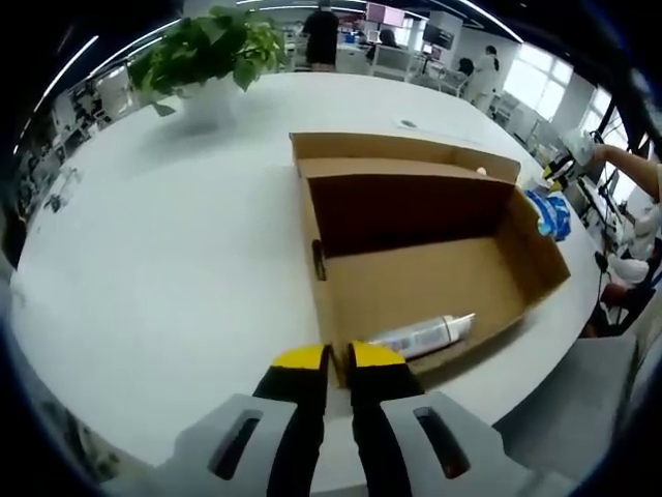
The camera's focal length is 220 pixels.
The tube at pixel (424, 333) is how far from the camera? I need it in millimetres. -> 167 mm
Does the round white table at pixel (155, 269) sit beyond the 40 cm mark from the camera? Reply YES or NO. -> NO
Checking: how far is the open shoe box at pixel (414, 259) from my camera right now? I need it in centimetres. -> 24.3 cm
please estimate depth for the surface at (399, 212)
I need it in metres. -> 0.226 m
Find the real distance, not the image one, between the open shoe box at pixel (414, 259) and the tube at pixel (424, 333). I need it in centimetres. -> 9.8 cm
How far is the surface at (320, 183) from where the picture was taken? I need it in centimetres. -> 17.8 cm
